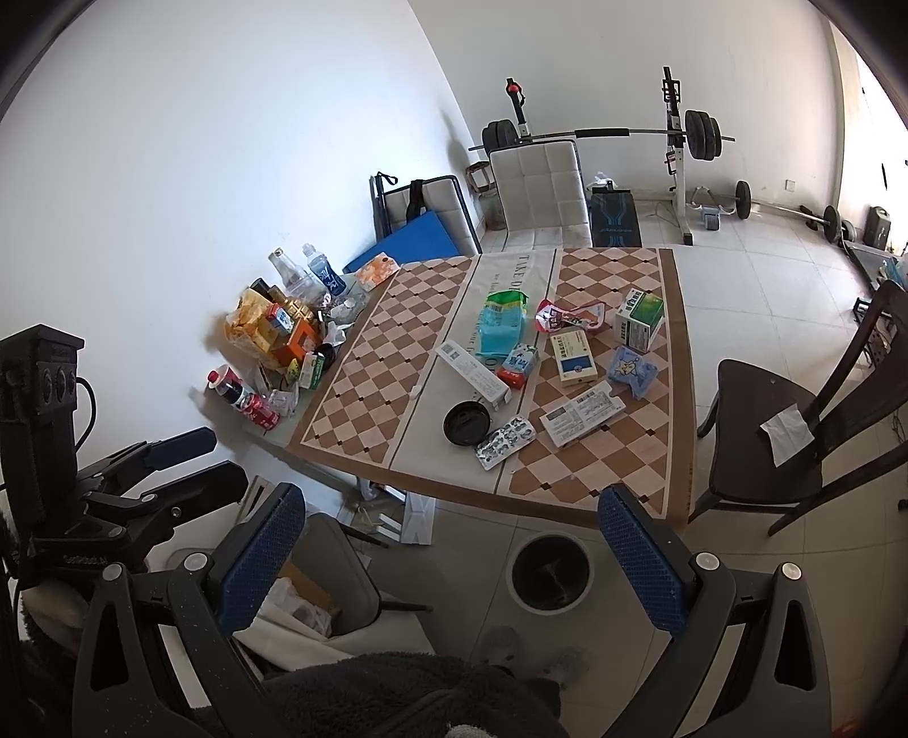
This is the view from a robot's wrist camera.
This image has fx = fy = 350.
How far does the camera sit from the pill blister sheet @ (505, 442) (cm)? approx. 60.8 centimeters
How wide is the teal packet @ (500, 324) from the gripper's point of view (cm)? approx. 9.6 centimeters
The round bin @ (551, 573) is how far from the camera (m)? approx. 0.987 meters
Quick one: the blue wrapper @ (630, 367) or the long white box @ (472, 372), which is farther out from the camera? the long white box
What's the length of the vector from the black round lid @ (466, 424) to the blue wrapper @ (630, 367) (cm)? approx. 31.9 centimeters
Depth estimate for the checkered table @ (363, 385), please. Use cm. approx. 82.9 centimeters
